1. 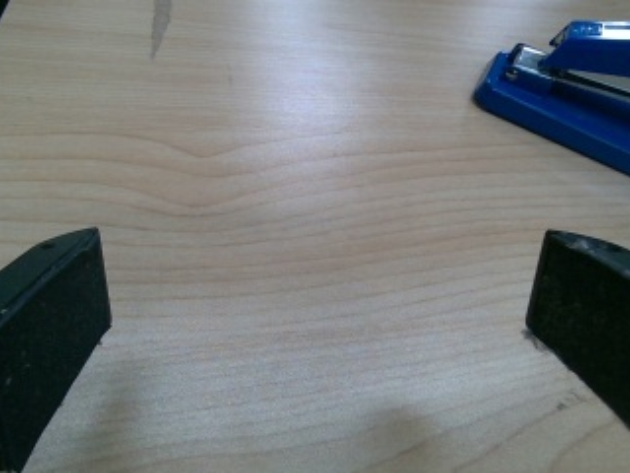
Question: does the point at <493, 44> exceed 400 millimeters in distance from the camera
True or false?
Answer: false

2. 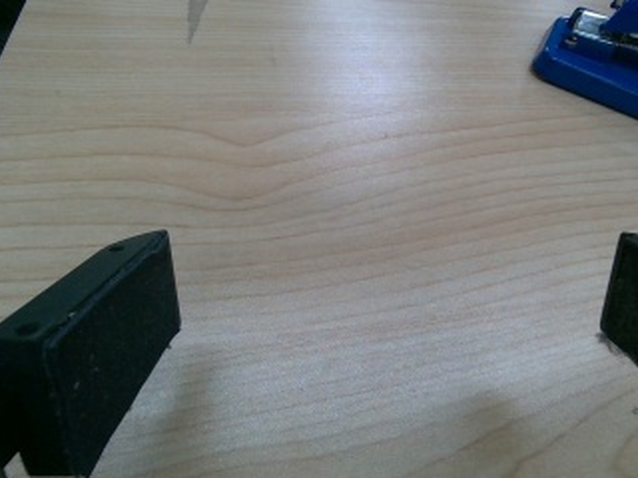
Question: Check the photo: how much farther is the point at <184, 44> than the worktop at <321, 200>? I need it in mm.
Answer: Depth difference is 46 millimeters.

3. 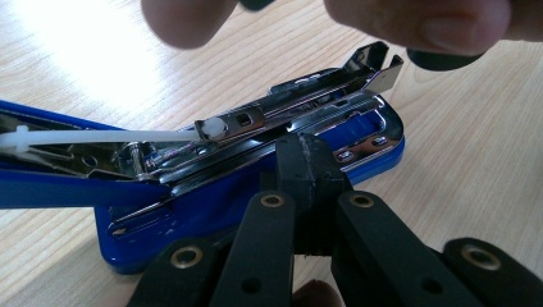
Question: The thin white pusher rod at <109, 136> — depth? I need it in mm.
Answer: Its depth is about 84 millimeters.

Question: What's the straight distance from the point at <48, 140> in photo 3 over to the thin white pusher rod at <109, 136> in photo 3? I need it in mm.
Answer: Around 15 millimeters, point to point.

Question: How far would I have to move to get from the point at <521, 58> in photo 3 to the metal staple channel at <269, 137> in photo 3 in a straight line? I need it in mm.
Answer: I'd say 182 millimeters.

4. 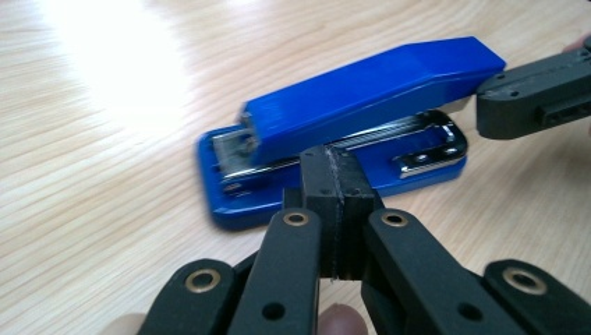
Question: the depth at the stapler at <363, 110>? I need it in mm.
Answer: I'd say 114 millimeters.

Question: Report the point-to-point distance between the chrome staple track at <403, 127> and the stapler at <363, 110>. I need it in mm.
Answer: Estimated: 37 millimeters.

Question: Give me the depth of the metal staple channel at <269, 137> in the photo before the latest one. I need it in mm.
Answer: It's about 98 millimeters away.

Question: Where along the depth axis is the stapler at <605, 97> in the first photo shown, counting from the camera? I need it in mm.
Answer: 212 millimeters, roughly.

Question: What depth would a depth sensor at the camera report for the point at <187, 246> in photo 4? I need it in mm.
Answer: That's 119 millimeters.

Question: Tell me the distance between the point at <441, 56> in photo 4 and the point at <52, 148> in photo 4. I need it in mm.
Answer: The distance is about 177 millimeters.

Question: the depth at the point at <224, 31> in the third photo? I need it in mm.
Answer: About 188 millimeters from the camera.

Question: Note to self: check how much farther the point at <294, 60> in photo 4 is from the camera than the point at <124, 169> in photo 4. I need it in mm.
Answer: Roughly 68 millimeters.

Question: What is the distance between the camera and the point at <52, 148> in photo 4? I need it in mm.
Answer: Maybe 139 millimeters.

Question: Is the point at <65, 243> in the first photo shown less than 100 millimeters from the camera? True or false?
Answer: true

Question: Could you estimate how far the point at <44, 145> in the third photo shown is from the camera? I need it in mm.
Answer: Depth: 74 millimeters.

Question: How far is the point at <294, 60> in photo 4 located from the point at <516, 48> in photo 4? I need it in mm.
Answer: I'd say 199 millimeters.

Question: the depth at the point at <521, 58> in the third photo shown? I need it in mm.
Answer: 173 millimeters, roughly.

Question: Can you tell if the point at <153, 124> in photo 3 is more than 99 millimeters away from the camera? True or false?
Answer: true

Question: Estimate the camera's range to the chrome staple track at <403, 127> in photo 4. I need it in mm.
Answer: Around 142 millimeters.

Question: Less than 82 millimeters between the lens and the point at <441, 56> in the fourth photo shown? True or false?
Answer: false

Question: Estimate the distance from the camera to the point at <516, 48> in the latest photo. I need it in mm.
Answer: That's 257 millimeters.

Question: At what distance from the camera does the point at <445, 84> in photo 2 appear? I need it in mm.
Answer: About 183 millimeters from the camera.

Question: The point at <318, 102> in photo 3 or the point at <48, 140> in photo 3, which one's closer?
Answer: Looks like the point at <48, 140> in photo 3.

